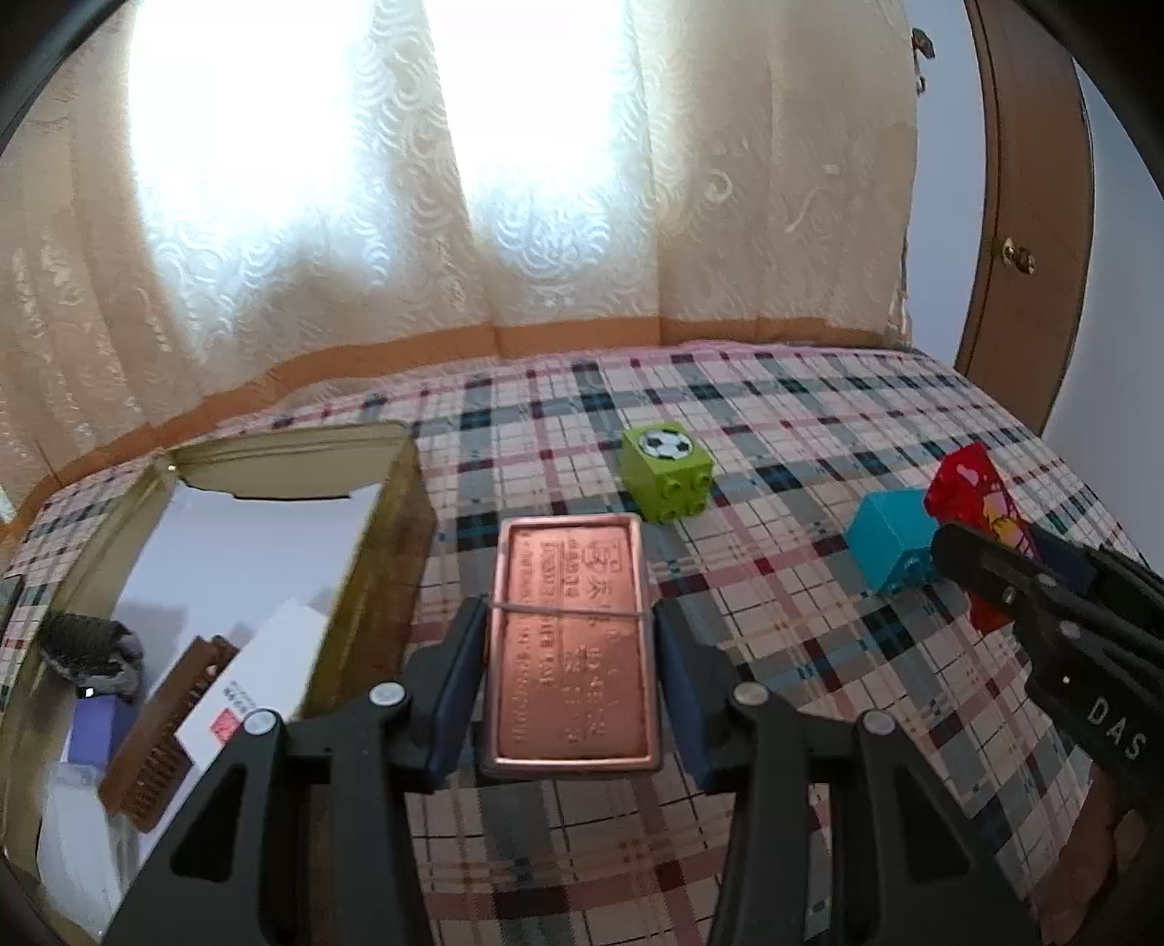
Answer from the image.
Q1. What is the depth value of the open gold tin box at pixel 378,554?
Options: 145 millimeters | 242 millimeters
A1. 145 millimeters

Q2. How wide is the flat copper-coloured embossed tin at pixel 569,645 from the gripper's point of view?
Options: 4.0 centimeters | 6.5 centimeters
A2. 4.0 centimeters

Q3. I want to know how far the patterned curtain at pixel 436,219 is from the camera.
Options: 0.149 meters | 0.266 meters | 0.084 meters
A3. 0.266 meters

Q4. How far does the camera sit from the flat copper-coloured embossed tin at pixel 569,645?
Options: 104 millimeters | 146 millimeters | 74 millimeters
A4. 104 millimeters

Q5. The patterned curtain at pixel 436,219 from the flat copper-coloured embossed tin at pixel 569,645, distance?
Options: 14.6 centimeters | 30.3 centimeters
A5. 30.3 centimeters

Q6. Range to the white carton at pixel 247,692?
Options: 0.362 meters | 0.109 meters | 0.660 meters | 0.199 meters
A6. 0.109 meters

